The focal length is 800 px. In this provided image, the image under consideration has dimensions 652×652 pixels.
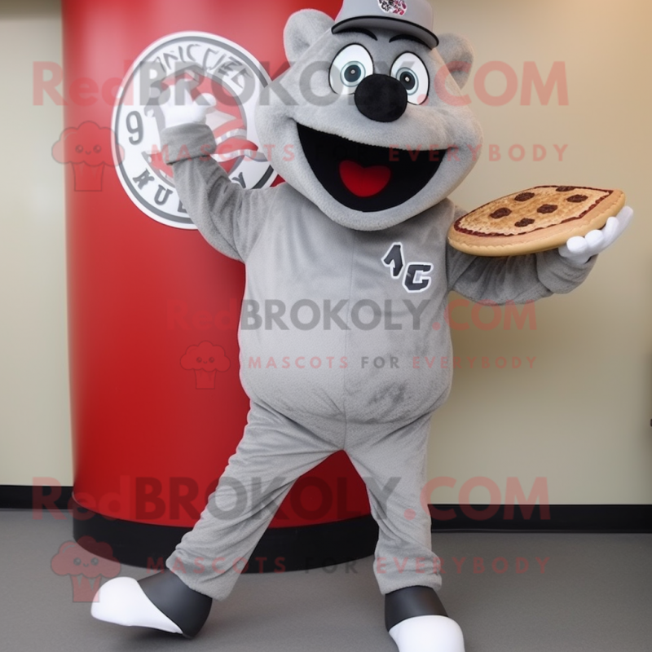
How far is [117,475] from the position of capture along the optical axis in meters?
1.87

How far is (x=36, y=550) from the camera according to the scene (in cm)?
194

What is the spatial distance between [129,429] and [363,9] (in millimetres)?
1050

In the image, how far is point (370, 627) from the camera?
1.58 m

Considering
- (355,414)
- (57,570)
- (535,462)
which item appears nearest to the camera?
(355,414)

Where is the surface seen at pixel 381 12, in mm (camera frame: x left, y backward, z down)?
(-97, -1407, -552)

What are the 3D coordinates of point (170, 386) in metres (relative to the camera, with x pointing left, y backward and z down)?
(0.35, -1.81, 0.14)

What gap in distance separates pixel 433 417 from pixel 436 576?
700 millimetres

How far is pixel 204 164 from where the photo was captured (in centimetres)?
154

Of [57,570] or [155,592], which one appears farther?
[57,570]

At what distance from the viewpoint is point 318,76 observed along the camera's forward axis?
1.43 m

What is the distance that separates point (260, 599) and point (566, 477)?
95 centimetres

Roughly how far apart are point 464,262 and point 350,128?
1.26 feet

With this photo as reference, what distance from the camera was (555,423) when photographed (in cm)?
218

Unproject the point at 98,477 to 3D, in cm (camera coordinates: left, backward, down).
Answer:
(54, -191, 36)

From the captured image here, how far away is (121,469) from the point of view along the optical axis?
1.86 meters

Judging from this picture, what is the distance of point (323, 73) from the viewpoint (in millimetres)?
1427

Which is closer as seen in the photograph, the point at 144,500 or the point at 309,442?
the point at 309,442

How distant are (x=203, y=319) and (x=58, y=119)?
0.84m

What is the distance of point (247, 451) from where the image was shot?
1516 mm

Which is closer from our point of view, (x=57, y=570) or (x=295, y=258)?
(x=295, y=258)

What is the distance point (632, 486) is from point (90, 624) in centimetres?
145

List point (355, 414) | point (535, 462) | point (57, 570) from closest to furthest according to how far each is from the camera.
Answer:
1. point (355, 414)
2. point (57, 570)
3. point (535, 462)
